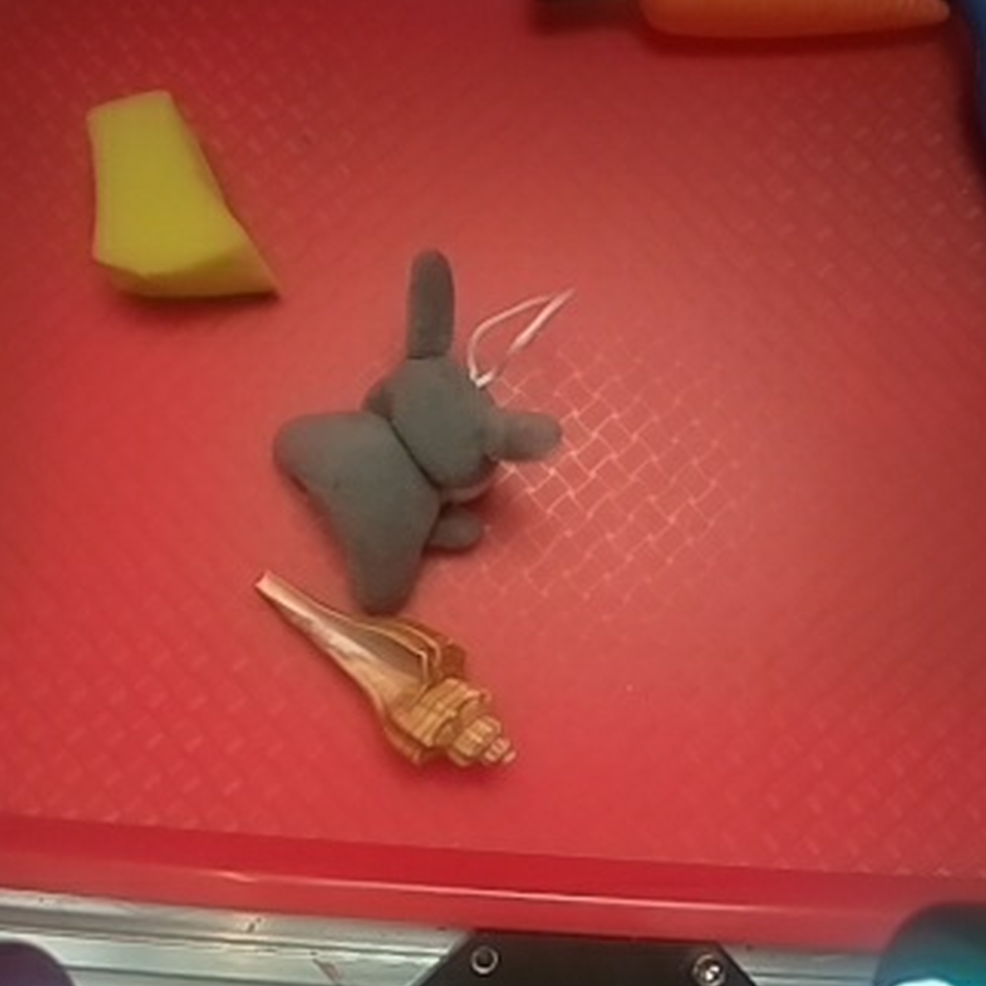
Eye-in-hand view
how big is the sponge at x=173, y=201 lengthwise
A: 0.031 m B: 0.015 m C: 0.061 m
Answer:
C
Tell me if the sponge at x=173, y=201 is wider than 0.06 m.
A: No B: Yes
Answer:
A
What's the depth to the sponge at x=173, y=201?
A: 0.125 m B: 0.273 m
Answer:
B
